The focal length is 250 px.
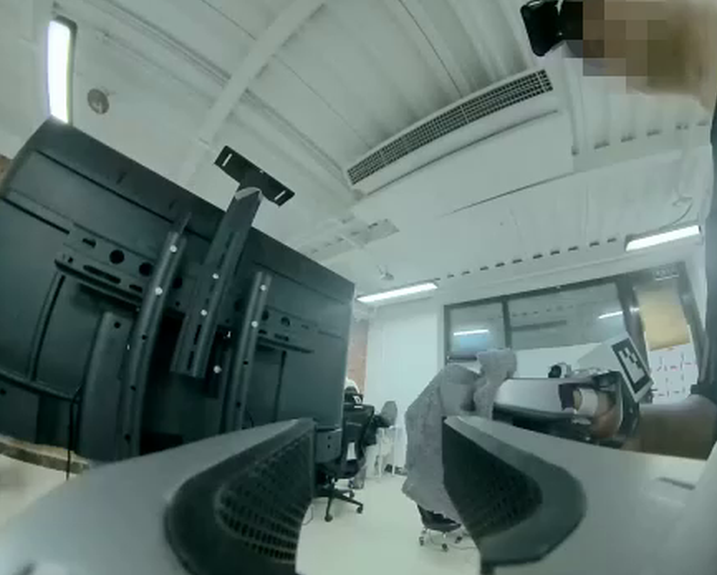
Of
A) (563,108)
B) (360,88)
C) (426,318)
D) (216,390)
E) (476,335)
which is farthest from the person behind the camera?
(426,318)

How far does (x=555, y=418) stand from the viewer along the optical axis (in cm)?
15.2

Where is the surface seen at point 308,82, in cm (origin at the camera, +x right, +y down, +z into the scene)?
(-33.2, -129.8, 133.4)

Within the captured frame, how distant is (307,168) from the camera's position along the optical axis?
204.1cm

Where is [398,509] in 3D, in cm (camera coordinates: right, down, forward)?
(37.0, 228.8, 201.5)

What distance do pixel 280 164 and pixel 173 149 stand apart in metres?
0.922

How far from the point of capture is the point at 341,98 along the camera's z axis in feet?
4.692

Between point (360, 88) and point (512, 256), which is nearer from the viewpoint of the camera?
point (360, 88)

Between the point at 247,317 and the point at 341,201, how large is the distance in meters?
2.050

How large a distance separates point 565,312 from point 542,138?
277.8cm

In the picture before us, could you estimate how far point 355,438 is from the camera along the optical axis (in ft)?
7.294

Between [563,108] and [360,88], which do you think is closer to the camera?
[563,108]

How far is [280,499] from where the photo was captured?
64mm

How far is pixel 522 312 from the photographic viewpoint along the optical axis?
3.233 meters

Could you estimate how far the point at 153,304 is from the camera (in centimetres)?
41.3

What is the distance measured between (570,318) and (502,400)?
12.567ft

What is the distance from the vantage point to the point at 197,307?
0.517m

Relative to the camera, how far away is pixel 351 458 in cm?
211.2

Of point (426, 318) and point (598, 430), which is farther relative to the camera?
point (426, 318)

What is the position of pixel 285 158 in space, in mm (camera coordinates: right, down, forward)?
(-615, -1077, 1945)

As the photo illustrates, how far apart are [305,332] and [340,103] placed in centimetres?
154.4

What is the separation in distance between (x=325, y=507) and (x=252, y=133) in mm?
3444

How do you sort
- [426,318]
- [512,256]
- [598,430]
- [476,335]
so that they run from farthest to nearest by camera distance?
[426,318]
[476,335]
[512,256]
[598,430]
